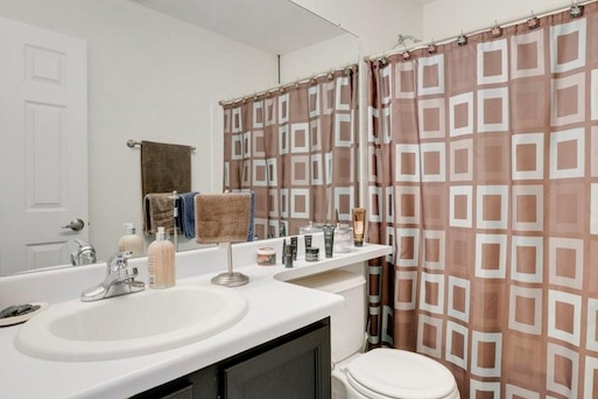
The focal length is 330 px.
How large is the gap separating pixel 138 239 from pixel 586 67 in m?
1.74

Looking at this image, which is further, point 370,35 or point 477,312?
point 370,35

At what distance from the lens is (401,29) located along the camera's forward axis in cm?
209

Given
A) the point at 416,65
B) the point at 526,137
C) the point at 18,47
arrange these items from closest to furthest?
the point at 18,47 < the point at 526,137 < the point at 416,65

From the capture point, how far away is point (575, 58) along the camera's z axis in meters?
1.20

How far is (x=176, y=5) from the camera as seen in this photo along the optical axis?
1196mm

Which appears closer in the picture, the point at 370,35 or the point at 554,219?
the point at 554,219

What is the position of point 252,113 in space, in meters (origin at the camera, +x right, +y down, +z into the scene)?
(-0.19, -0.37, 1.44)

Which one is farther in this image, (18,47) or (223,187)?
(223,187)

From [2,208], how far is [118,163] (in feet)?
0.94

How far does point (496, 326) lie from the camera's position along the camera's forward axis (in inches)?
56.7

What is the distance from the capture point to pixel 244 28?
4.51 ft

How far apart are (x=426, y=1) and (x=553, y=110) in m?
1.42

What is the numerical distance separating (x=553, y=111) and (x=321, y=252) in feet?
3.81

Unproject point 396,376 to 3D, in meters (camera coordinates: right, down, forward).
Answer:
(0.36, 0.65, 1.22)

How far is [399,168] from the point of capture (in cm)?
169

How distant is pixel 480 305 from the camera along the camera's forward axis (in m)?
1.44

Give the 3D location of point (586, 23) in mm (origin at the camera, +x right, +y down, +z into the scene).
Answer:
(1113, -679, 1169)

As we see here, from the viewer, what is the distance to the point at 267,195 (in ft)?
5.01

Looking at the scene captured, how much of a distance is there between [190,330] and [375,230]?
1.27m

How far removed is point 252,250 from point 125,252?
1.59ft

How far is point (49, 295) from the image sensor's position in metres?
0.97

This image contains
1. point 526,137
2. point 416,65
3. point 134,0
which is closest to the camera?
point 134,0
